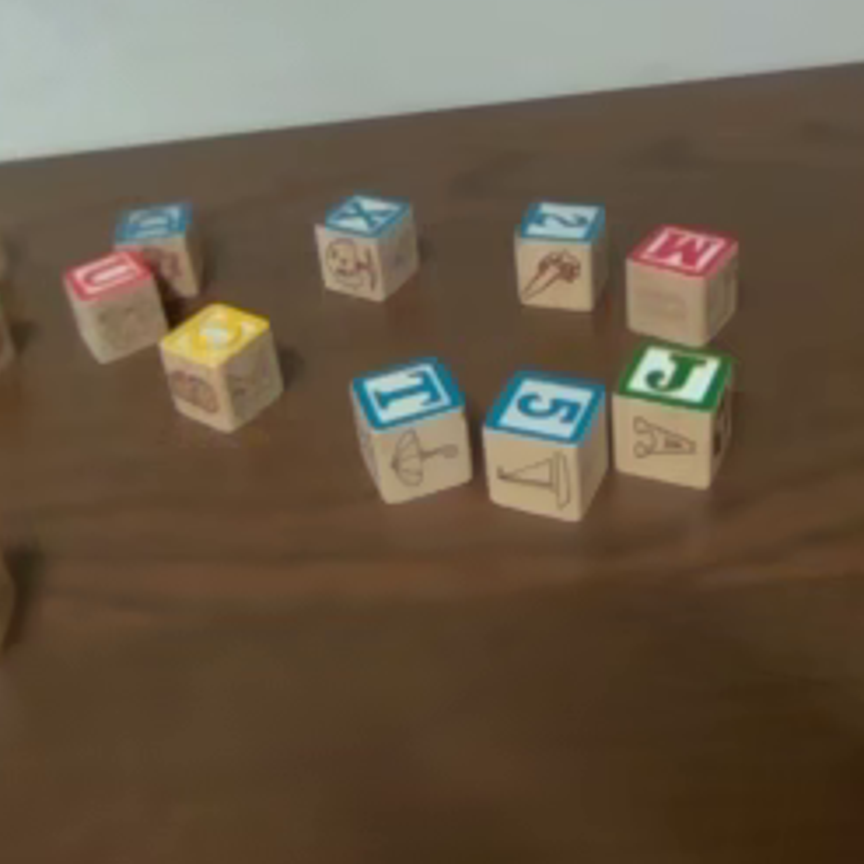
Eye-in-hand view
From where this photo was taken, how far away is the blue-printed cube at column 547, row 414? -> The blue-printed cube at column 547, row 414 appears at a camera distance of 33.8 centimeters.
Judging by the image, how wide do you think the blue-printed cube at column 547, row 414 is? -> The blue-printed cube at column 547, row 414 is approximately 3.6 centimeters in width.
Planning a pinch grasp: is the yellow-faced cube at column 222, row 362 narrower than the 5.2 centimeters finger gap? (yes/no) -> Yes.
